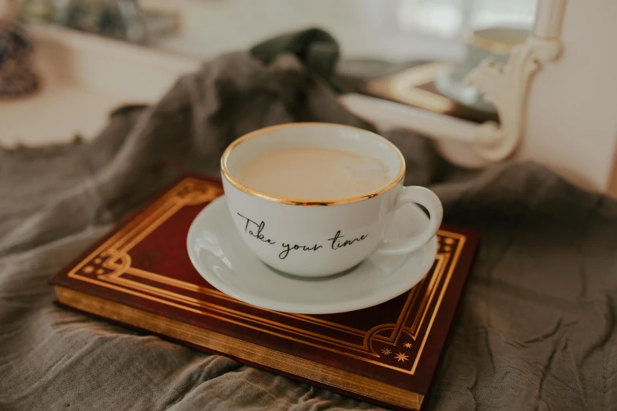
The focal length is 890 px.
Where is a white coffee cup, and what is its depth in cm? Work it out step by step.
Pixel: (321, 219)
Opposite edges: (225, 192), (440, 219)
Apparent span = √((440 - 225)² + (219 - 192)²) = 217 px
Real span ≈ 12.1 cm
Depth = focal length · real span / apparent span = 890 · 12.1 / 217 = 49.6 cm
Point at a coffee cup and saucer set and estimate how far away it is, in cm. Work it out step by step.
Pixel: (314, 222)
Opposite edges: (191, 224), (440, 220)
Apparent span = √((440 - 191)² + (224 - 220)²) = 249 px
Real span ≈ 14.3 cm
Depth = focal length · real span / apparent span = 890 · 14.3 / 249 = 51.1 cm
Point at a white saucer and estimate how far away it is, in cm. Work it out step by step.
Pixel: (298, 290)
Opposite edges: (191, 260), (423, 276)
Apparent span = √((423 - 191)² + (276 - 260)²) = 233 px
Real span ≈ 13.4 cm
Depth = focal length · real span / apparent span = 890 · 13.4 / 233 = 51.2 cm
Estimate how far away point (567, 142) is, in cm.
60.9
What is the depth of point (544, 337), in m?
0.53
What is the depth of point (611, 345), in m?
0.52
